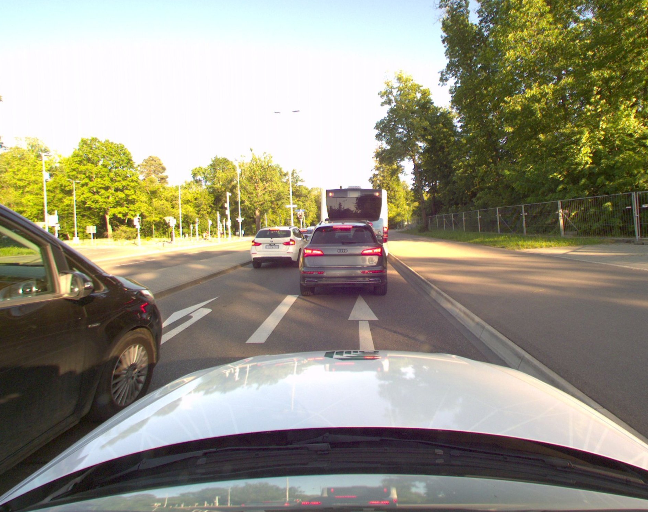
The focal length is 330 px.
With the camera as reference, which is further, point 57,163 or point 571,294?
point 57,163

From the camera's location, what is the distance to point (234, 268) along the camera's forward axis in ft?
41.6

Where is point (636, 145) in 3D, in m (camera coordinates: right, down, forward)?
(15.30, -5.31, 14.86)

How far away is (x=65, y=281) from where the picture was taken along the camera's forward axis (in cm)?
213

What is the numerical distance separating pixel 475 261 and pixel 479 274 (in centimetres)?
279

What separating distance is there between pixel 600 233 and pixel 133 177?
78940mm

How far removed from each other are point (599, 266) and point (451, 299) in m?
5.16

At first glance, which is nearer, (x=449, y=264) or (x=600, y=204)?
(x=449, y=264)

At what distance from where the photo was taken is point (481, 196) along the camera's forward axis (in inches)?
1050

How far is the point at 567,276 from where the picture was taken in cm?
716

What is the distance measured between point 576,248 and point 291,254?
10.6 meters

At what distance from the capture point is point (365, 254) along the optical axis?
6.69 meters

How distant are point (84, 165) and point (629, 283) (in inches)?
3388

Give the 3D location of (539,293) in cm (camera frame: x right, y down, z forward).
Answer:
(386, 65, 578)

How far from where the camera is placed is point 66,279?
2.21 meters

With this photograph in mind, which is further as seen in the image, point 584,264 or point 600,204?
point 600,204

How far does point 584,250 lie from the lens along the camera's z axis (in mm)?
11415

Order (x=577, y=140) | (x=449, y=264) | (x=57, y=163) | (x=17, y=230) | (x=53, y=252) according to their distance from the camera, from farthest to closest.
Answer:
(x=57, y=163) > (x=577, y=140) > (x=449, y=264) > (x=53, y=252) > (x=17, y=230)

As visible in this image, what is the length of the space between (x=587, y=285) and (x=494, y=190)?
22.1m

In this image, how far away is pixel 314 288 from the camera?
25.6 feet

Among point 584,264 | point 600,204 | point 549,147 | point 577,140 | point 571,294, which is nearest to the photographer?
point 571,294

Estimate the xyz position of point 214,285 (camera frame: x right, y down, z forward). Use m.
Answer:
(-2.81, 0.73, 9.09)

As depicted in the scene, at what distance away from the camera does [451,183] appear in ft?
112
